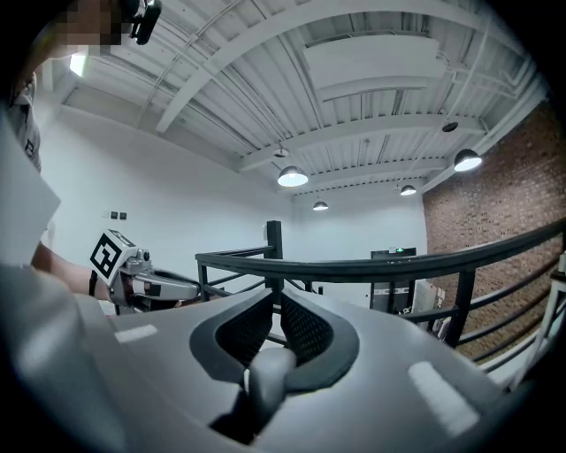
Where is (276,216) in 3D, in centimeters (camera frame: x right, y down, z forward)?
(-12.0, -25.2, 458.4)

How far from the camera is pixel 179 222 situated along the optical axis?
184.4cm

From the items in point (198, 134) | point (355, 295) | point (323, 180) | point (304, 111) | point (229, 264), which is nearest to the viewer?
point (229, 264)

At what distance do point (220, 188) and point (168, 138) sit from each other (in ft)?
4.430

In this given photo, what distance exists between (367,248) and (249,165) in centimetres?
515.8

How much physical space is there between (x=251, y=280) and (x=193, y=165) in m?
2.939

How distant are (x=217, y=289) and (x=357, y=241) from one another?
549.7 cm

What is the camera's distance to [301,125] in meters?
2.088

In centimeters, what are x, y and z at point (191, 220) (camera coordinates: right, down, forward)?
(-149.1, -4.8, 202.2)

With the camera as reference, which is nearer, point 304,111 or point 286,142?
point 304,111

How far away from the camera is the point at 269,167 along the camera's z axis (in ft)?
11.895

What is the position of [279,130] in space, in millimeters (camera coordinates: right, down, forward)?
(2, -1745, 2210)

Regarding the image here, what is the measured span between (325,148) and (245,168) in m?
1.933

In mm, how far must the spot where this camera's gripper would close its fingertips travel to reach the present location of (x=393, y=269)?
461

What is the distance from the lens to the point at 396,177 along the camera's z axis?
4.035m

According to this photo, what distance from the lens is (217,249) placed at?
2469 millimetres

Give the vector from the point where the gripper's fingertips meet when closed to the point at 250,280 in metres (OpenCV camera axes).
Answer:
(-0.741, 1.422, 3.135)

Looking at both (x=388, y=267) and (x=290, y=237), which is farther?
(x=290, y=237)

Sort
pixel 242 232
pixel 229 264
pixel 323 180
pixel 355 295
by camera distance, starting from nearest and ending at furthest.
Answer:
pixel 229 264 < pixel 242 232 < pixel 323 180 < pixel 355 295

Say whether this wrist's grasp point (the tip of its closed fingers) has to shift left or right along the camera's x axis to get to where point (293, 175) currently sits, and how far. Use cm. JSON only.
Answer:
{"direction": "right", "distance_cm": 21.4}

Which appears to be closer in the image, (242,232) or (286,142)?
(286,142)

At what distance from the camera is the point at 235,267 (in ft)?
2.222

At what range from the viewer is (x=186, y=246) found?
1.914 meters

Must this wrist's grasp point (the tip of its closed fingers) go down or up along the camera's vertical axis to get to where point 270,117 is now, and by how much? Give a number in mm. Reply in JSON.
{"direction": "up", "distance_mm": 1825}

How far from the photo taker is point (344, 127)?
1.904 metres

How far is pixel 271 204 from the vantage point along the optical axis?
4328mm

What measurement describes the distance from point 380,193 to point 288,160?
13.454ft
